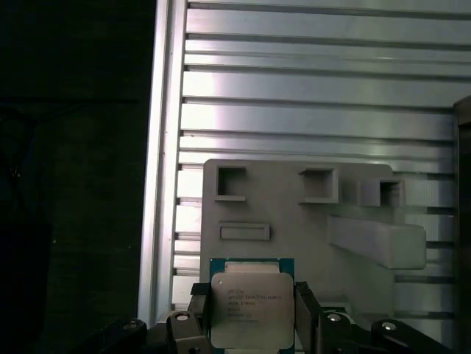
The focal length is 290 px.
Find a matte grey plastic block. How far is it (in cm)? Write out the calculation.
Pixel: (394, 246)
Endpoints: (374, 261), (379, 222)
Size in the image = √((379 − 374)² + (261 − 222)²) = 39 px
True size ≈ 2.8 cm
Distance from the camera = focal length × true size / size in the image = 290 × 2.8 / 39 = 20.8 cm
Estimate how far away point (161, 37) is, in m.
0.351
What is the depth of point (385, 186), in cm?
31.4
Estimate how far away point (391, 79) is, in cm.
35.0
